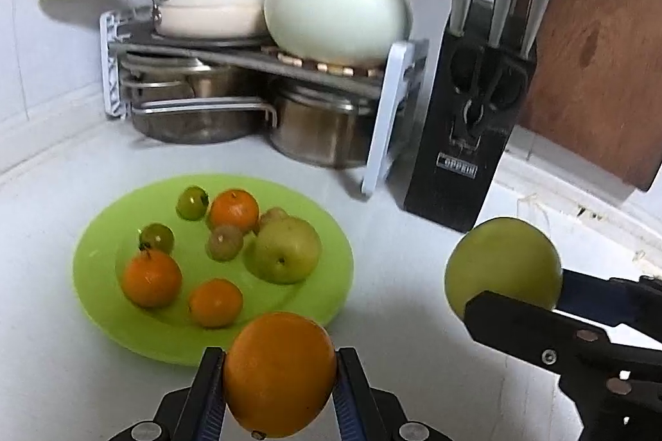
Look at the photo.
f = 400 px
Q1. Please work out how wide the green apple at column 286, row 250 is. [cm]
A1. about 5 cm

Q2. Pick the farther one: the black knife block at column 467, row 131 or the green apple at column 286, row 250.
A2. the black knife block

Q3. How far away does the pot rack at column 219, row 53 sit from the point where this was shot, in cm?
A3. about 38 cm

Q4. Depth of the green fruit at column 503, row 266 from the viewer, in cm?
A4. about 13 cm

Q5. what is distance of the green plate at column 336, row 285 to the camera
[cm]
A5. about 29 cm

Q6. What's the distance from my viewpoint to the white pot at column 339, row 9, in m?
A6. about 0.31 m

